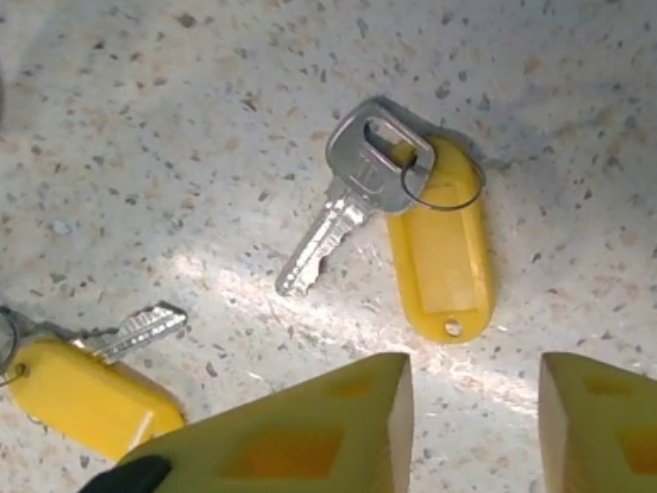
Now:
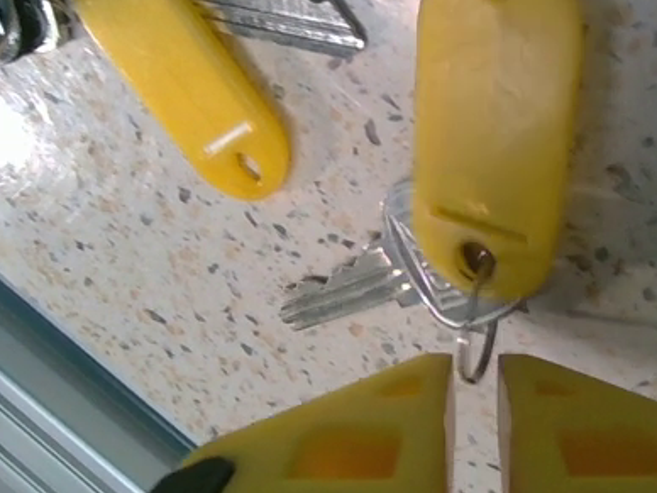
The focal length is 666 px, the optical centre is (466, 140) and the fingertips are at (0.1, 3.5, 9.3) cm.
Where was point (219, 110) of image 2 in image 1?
[129, 415]
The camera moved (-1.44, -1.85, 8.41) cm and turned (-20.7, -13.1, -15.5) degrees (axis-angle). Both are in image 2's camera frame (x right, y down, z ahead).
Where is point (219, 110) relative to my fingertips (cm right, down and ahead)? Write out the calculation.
In image 1: (129, 415)
Lens distortion: too large to triangulate
Estimated depth ≈ 10.5 cm
Right of the camera = (x - centre x) · depth / focal length = (219 - 466) · 10.5 / 666 = -3.9 cm
Down from the camera = (y - centre y) · depth / focal length = (110 - 140) · 10.5 / 666 = -0.5 cm
Offset = (right, down, depth) - fingertips = (-3.9, -0.5, 10.5) - (0.1, 3.5, 9.3) = (-4.0, -4.0, 1.2) cm
Between the fingers? no
